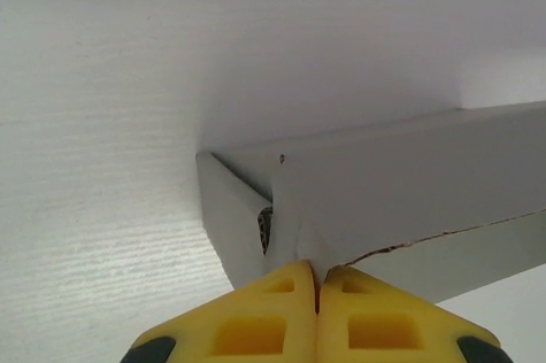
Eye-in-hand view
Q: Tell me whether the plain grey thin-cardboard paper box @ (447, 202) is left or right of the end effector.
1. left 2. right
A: 2
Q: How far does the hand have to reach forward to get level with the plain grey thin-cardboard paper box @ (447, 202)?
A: 14 mm
